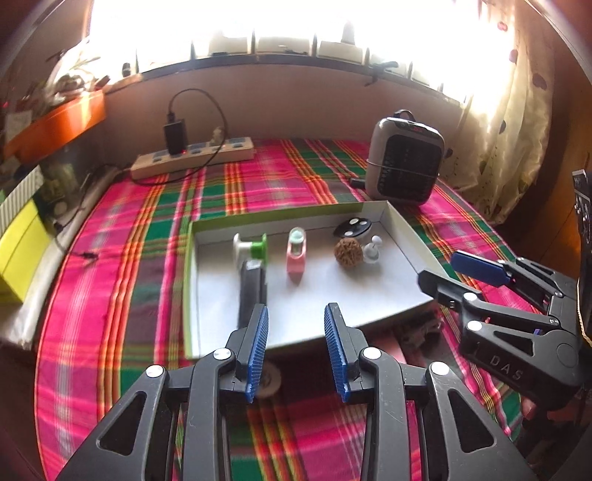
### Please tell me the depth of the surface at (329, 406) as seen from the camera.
That's 14.3 cm.

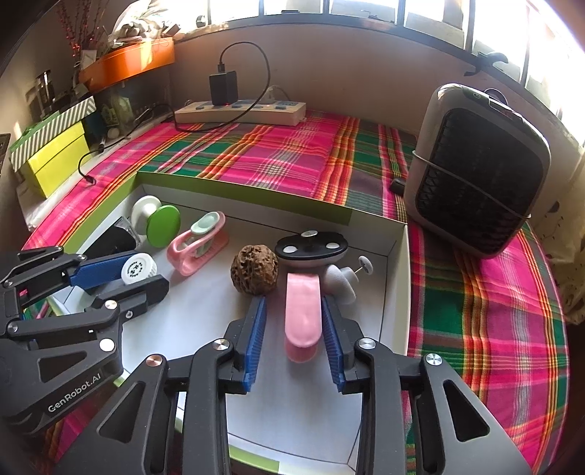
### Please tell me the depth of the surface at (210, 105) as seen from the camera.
That's 35.5 cm.

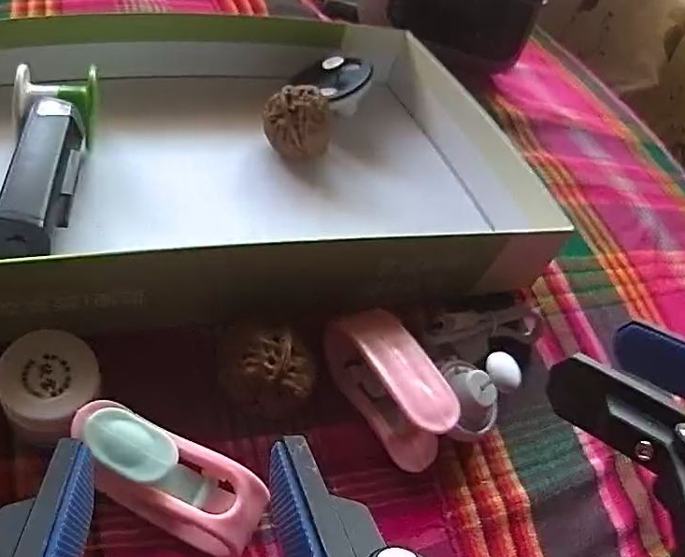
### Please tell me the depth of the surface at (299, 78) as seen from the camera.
That's 26.2 cm.

